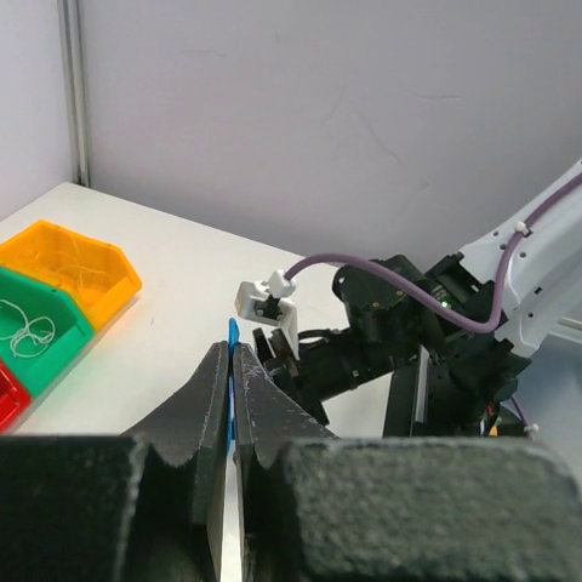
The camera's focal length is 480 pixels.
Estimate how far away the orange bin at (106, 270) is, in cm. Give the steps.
Real size ≈ 18.6 cm
Opposite edges: (18, 233), (128, 302)
Size in the image = √((128 - 18)² + (302 - 233)²) = 130 px
Distance from the camera = focal length · real size / size in the image = 480 · 18.6 / 130 = 68.7 cm
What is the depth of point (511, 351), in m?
0.52
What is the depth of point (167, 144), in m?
0.90
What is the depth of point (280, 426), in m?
0.08
